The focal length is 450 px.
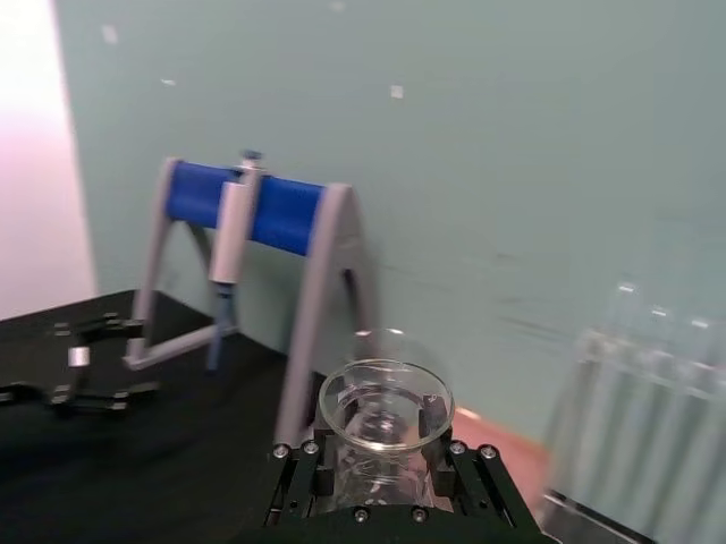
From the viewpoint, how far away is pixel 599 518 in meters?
0.40

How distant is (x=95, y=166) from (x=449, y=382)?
850 millimetres

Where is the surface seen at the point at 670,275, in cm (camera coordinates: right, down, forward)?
(23.5, 0.3, 33.4)

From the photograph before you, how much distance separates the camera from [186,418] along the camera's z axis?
0.50 meters

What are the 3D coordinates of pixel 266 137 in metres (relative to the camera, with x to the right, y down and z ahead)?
(-0.122, -0.175, 0.580)

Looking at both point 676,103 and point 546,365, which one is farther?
point 546,365

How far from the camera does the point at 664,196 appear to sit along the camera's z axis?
32.6 cm

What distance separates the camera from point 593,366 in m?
0.38

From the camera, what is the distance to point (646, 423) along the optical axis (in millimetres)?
365

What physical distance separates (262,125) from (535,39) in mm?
349

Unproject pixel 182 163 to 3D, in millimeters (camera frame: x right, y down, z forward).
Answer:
(-220, -135, 551)

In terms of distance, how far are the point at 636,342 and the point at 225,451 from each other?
15.54 inches

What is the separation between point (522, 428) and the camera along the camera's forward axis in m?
0.44

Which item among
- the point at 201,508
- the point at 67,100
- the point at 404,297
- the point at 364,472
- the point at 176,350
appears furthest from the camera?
the point at 67,100

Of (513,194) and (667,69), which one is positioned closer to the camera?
(667,69)

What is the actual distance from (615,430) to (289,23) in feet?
1.76

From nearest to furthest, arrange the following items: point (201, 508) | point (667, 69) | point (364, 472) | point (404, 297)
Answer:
point (364, 472)
point (667, 69)
point (201, 508)
point (404, 297)

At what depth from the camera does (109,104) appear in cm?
82.5

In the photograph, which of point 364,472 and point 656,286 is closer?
point 364,472

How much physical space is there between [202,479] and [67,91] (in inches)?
35.10

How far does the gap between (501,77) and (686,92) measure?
13.5 centimetres

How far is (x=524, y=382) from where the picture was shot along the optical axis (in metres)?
0.43

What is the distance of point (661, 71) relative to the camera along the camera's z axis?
310 mm
